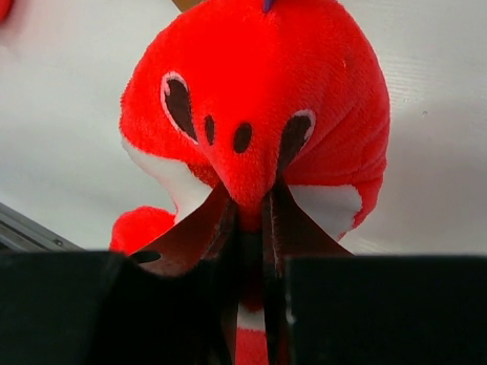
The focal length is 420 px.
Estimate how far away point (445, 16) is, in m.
0.31
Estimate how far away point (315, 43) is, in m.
0.12
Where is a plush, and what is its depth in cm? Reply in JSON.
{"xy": [259, 88], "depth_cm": 11.4}
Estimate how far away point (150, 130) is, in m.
0.15
